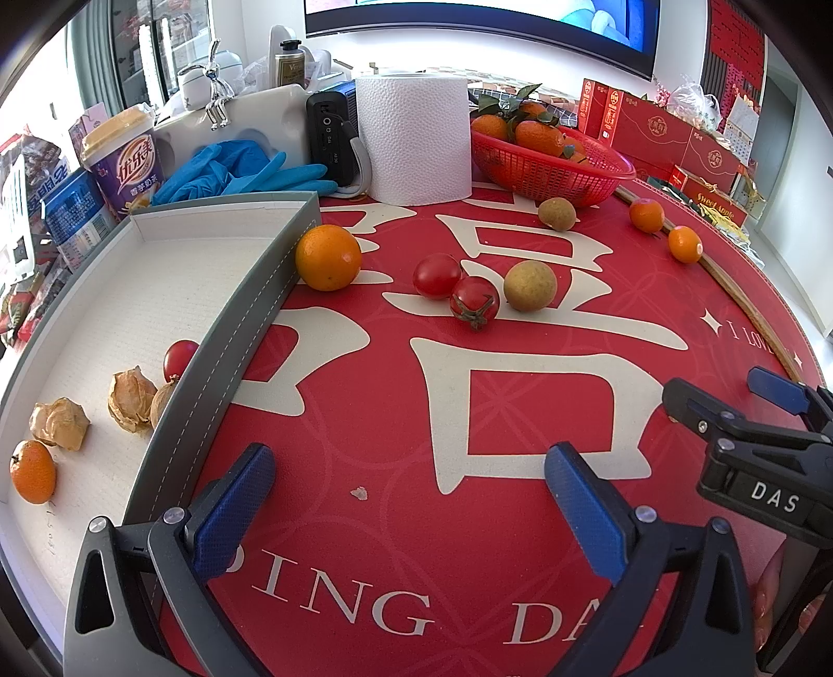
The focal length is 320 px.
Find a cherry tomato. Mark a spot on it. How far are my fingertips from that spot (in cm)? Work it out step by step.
Where the fingertips would meet: at (408, 438), depth ≈ 13.1 cm
Cherry tomato: at (438, 273), depth ≈ 14.7 cm
Ahead = object depth - fingertip depth = 14.7 - 13.1 = 1.6 cm
Right of the fingertips ≈ 1.4 cm
Down from the fingertips ≈ -7.3 cm
Distance = sqrt(ahead^2 + right^2 + down^2) = sqrt(1.6^2 + 1.4^2 + (-7.3)^2) = 7.6 cm
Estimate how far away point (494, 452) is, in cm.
11.4
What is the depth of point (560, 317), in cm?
15.5
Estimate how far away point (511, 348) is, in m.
0.14
